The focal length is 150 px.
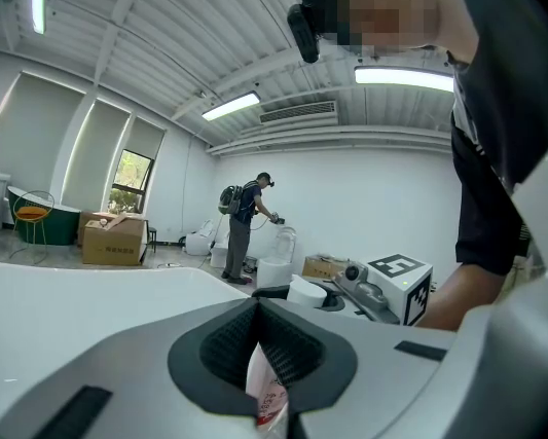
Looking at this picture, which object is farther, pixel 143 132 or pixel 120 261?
pixel 143 132

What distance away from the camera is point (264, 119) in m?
2.55

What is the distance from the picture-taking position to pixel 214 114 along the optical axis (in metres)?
2.33

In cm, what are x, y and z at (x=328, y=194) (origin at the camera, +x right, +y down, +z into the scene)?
(98.9, -44.4, 276.0)

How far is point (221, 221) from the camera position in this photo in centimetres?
378.5

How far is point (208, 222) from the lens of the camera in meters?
3.59

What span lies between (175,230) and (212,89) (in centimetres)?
314.0

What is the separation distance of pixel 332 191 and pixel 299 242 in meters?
1.09

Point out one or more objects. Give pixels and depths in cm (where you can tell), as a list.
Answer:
- cardboard box (112,241): 133.9 cm
- thin white-and-red strip (268,388)

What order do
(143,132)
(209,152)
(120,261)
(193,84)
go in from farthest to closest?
1. (209,152)
2. (143,132)
3. (193,84)
4. (120,261)

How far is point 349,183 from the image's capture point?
2.63 m

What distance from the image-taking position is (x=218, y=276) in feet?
7.53

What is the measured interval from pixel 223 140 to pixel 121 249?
142.91 inches

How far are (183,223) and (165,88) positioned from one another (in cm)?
305.0

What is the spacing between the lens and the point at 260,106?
8.120ft

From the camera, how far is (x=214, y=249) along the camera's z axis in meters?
2.66

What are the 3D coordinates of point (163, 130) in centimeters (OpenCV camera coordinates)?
(-254.8, -215.9, 282.5)

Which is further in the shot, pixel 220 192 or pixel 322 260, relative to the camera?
pixel 220 192
